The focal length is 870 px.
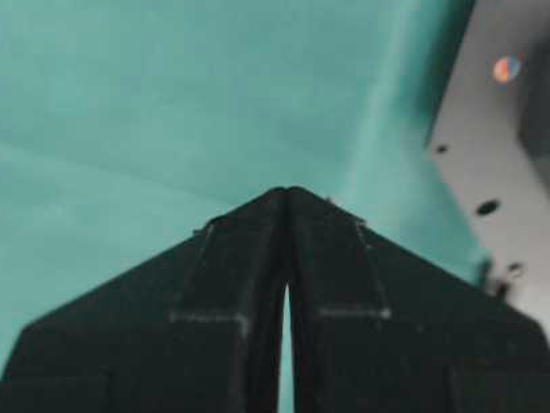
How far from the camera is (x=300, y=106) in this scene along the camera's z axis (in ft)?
1.40

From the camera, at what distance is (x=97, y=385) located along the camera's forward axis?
0.08 meters

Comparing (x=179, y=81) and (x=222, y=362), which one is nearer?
(x=222, y=362)

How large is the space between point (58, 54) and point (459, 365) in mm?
376

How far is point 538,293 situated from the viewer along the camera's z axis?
1.485 feet

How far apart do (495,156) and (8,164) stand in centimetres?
24.7

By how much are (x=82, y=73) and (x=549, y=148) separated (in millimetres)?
224

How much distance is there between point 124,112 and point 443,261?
7.17 inches

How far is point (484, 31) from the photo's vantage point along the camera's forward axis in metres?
0.38

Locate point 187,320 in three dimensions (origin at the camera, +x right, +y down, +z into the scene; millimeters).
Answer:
(-9, 12, 91)

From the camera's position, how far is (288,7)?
402mm

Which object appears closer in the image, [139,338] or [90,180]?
[139,338]

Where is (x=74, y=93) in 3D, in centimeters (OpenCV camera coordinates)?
(-10.0, -5.6, 43.5)

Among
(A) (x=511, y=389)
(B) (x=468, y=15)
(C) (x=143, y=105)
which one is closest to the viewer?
(A) (x=511, y=389)

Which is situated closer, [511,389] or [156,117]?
[511,389]

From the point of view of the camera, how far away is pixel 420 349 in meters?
0.08

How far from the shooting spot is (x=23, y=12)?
0.42 m

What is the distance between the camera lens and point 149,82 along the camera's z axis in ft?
1.41

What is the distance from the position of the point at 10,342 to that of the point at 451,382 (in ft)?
1.54

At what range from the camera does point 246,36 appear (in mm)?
411

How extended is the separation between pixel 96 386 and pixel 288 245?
0.06 metres

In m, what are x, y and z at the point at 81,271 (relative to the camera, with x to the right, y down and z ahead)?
(-0.107, 0.036, 0.486)

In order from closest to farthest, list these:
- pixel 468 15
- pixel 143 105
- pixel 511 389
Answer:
pixel 511 389 < pixel 468 15 < pixel 143 105
